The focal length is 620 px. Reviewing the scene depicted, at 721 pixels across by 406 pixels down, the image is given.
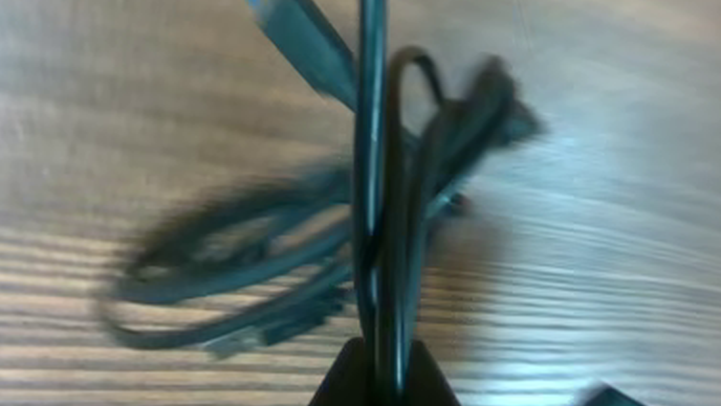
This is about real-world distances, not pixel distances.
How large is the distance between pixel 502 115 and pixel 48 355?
7.79 inches

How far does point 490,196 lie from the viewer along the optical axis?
10.72 inches

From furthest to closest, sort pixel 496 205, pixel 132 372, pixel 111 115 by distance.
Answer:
1. pixel 496 205
2. pixel 132 372
3. pixel 111 115

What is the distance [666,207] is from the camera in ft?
1.00

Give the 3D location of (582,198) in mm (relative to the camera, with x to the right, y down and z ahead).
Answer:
(105, -2, 288)

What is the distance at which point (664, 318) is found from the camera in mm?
327

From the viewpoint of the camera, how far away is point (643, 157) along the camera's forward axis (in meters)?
0.29

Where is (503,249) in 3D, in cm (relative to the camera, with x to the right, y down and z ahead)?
(6.5, 2.1, 28.2)

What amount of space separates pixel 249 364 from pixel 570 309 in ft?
0.51

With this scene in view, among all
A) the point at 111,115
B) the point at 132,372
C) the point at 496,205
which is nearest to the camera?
the point at 111,115

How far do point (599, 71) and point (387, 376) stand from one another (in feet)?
0.75

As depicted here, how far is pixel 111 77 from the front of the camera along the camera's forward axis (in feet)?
0.70

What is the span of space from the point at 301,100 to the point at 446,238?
0.09 metres

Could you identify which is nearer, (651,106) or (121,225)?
(121,225)

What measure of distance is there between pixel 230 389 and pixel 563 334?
0.16 metres

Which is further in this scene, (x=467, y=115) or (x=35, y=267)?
(x=467, y=115)

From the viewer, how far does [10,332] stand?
0.23 m

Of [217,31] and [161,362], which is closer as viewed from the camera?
[217,31]

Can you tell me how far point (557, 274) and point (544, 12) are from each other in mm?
123

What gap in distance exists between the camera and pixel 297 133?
0.780 ft

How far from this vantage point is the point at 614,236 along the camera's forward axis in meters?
0.30

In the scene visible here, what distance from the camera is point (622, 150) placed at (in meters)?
0.29

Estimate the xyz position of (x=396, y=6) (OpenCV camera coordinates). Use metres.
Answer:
(0.014, -0.076, 0.236)
